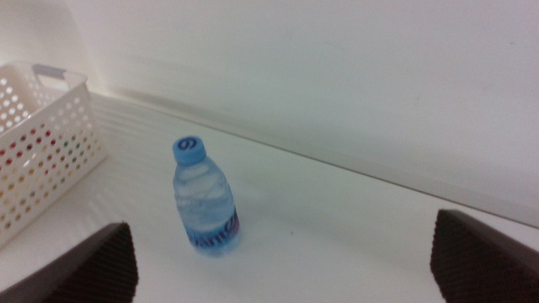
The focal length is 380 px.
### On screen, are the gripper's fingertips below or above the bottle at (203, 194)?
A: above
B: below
B

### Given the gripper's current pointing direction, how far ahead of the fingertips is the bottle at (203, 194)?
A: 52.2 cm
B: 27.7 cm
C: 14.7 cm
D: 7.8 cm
B

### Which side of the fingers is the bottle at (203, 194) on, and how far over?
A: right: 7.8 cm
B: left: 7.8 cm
B

